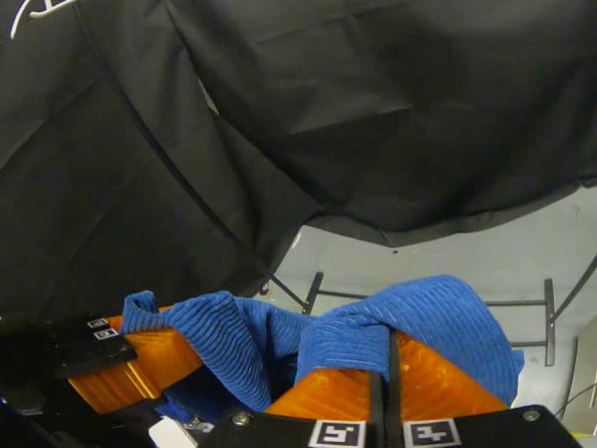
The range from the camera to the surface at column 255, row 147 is 111.2 cm.
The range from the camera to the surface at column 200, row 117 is 96.3 cm.
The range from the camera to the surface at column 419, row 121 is 83.3 cm.
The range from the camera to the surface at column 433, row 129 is 83.5 cm.
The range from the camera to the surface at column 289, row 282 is 123.1 cm.
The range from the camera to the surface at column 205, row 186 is 100.3 cm.
